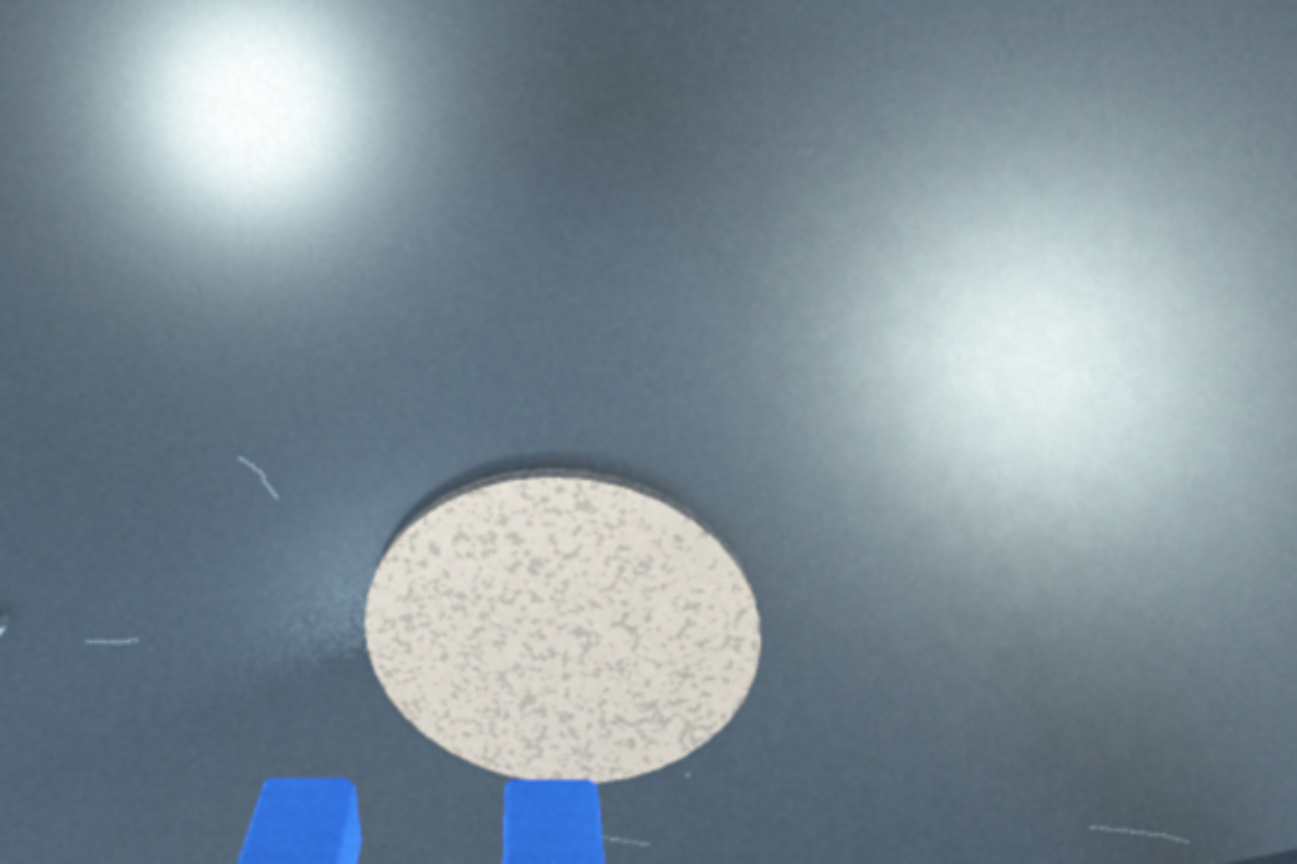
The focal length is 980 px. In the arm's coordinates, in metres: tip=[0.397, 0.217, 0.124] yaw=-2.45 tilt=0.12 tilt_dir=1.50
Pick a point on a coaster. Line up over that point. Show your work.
Coaster: pixel (563, 625)
Going straight down, the gripper lands at: (523, 378)
Gap right in the picture ≈ 0.010 m
Gap up in the picture ≈ -0.057 m
Picture right, in the arm's axes = (cos(yaw), sin(yaw)) = (cos(-2.45), sin(-2.45)) = (-0.770, -0.638)
Picture up, in the arm's axes = (-sin(yaw), cos(yaw)) = (0.638, -0.770)
Move = gap right × picture right + gap up × picture up = 0.010 × (-0.770, -0.638) + (-0.057) × (0.638, -0.770) = (-0.044, 0.038) m
New position = tip + move = (0.397, 0.217) + (-0.044, 0.038) = (0.353, 0.255) m
Length of the move = √((-0.044)² + 0.038²) = 0.058 m
Lined up before the move (within 0.02 m)? 0.058 ≥ 0.02, so no
